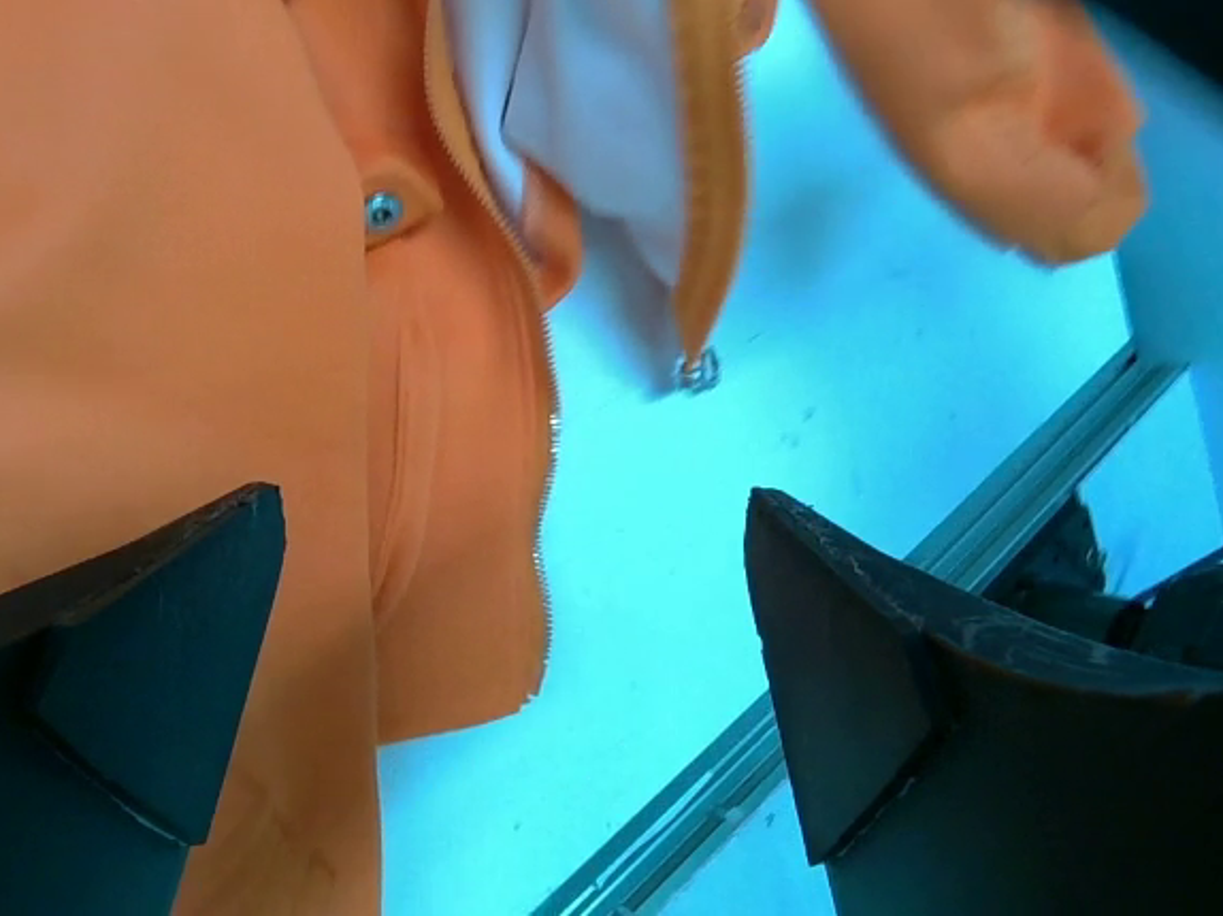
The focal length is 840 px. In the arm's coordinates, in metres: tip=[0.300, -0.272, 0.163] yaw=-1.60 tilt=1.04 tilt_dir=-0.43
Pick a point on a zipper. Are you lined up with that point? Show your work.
Zipper: at (463, 158)
Going straight down, the gripper lands at: (301, 479)
Gap right in the picture ≈ 0.046 m
Gap up in the picture ≈ 0.100 m
Picture right, in the arm's axes = (cos(yaw), sin(yaw)) = (cos(-1.60), sin(-1.60)) = (-0.029, -1.000)
Picture up, in the arm's axes = (-sin(yaw), cos(yaw)) = (1.000, -0.029)
Move = gap right × picture right + gap up × picture up = 0.046 × (-0.029, -1.000) + 0.100 × (1.000, -0.029) = (0.099, -0.049) m
Target = tip + move = (0.300, -0.272) + (0.099, -0.049) = (0.399, -0.321) m
Distance to move = √(0.099² + (-0.049)²) = 0.110 m
Lined up (within 0.02 m)? 0.110 ≥ 0.02, so no
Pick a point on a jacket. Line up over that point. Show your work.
Jacket: at (241, 169)
Going straight down, the gripper lands at: (301, 479)
Gap right in the picture ≈ -0.024 m
Gap up in the picture ≈ 0.083 m
Picture right, in the arm's axes = (cos(yaw), sin(yaw)) = (cos(-1.60), sin(-1.60)) = (-0.029, -1.000)
Picture up, in the arm's axes = (-sin(yaw), cos(yaw)) = (1.000, -0.029)
Move = gap right × picture right + gap up × picture up = -0.024 × (-0.029, -1.000) + 0.083 × (1.000, -0.029) = (0.084, 0.022) m
Target = tip + move = (0.300, -0.272) + (0.084, 0.022) = (0.384, -0.250) m
Distance to move = √(0.084² + 0.022²) = 0.087 m
Lined up before the move (within 0.02 m)? 0.087 ≥ 0.02, so no
